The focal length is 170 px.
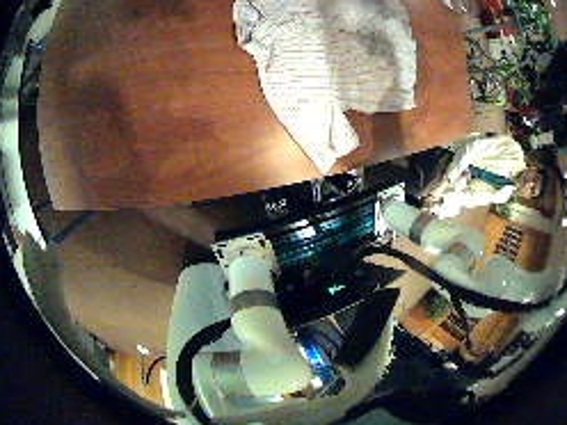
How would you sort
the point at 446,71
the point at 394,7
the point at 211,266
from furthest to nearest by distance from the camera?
1. the point at 211,266
2. the point at 446,71
3. the point at 394,7

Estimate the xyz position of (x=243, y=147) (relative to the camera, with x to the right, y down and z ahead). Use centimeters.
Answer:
(-7.1, -10.7, 28.2)

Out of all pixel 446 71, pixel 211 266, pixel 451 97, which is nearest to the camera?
pixel 446 71

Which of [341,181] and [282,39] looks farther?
[341,181]

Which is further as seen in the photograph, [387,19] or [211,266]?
[211,266]

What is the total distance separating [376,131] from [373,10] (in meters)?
0.302

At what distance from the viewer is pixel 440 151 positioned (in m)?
0.694

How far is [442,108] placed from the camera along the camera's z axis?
0.346 meters

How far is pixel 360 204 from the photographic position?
0.492 m

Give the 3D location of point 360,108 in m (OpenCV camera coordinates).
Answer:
(0.155, -0.199, 0.280)

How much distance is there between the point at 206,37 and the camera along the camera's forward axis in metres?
0.172

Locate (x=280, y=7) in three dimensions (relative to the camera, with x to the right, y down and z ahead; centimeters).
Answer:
(-1.9, -33.1, 15.2)

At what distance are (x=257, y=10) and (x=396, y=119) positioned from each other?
1.300 feet

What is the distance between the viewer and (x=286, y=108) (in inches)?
9.67

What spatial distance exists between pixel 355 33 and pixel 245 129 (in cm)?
30.2

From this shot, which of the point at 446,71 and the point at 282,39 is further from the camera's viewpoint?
the point at 446,71

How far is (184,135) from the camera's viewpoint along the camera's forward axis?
25.1 centimetres

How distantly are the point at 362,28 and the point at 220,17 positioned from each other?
29.4 cm

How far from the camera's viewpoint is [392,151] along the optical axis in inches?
14.34

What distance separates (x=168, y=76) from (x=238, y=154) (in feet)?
0.604

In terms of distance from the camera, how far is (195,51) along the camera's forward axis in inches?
7.15

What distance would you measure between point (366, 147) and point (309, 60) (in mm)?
226

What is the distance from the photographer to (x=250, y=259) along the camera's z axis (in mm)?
427
